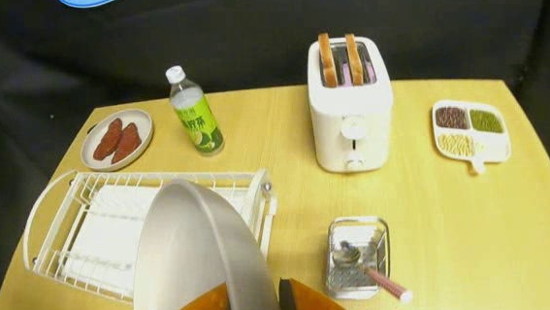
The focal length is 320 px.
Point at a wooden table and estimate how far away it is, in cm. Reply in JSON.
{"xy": [491, 251], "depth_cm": 35.1}
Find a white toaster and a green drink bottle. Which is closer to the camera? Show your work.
White toaster: pixel (349, 106), depth: about 40.5 cm
Green drink bottle: pixel (195, 112), depth: about 51.8 cm
Compare the depths: 40.5 < 51.8
Closer to the camera: white toaster
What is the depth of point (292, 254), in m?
0.433
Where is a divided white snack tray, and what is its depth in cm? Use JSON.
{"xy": [470, 132], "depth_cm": 48.4}
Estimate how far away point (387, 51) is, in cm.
69.0
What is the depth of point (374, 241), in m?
0.375
